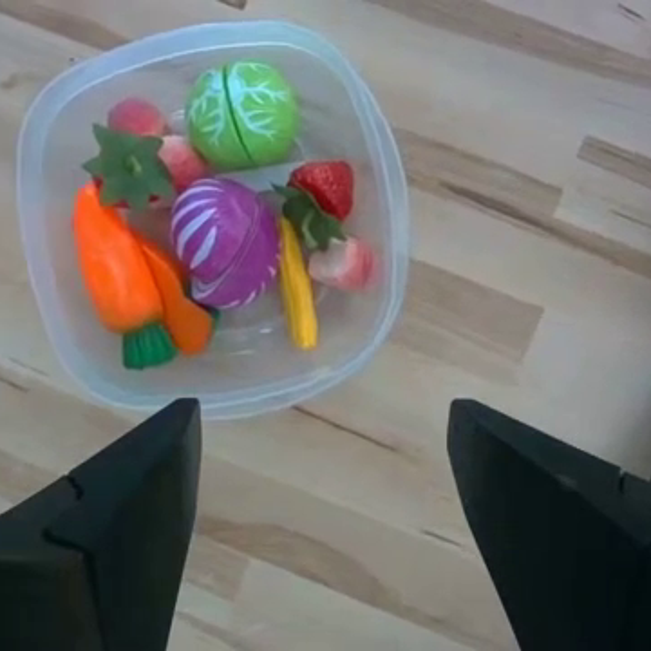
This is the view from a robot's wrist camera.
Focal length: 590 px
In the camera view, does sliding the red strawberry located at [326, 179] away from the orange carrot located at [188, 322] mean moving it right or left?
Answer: Right
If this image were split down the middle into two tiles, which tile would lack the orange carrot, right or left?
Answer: Right
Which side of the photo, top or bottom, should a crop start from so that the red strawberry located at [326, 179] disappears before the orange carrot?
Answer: Top
